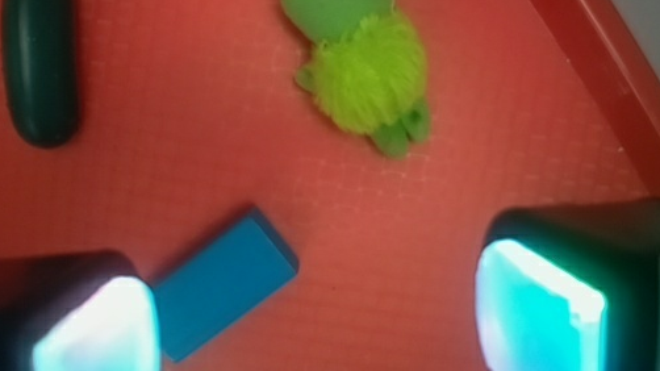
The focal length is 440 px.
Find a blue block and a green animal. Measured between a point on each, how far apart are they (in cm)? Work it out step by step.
Blue block: pixel (226, 279), depth ~ 16.2 cm
Green animal: pixel (363, 75), depth ~ 15.3 cm
Offset across the image ~ 9.1 cm
Depth offset = 16.2 - 15.3 = 0.9 cm
Total distance = sqrt(offset across the image**2 + depth offset**2) = sqrt(9.1**2 + 0.9**2) = 9.1 cm
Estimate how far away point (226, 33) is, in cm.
17.0
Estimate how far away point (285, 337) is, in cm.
17.5
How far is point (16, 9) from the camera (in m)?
0.150
